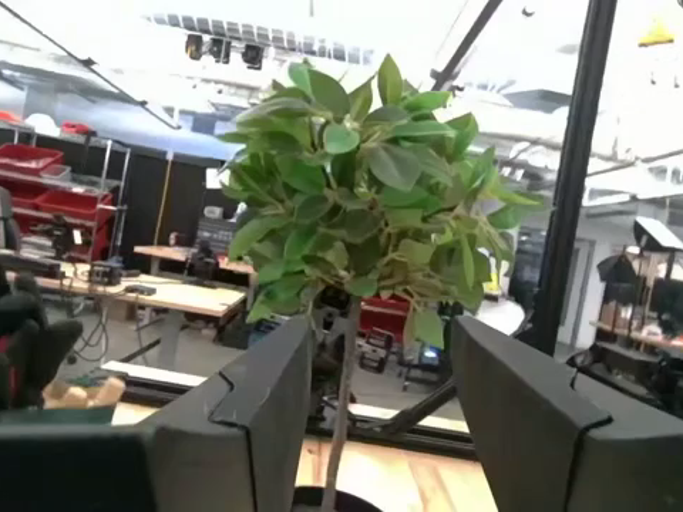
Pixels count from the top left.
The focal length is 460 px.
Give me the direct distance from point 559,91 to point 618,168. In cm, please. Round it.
155 centimeters.

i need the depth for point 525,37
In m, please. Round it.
3.57 meters.

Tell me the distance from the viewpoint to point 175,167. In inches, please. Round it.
198 inches.

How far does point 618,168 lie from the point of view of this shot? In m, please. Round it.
5.04 meters.

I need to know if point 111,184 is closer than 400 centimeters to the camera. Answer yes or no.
No.

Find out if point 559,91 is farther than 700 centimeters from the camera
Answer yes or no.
No.

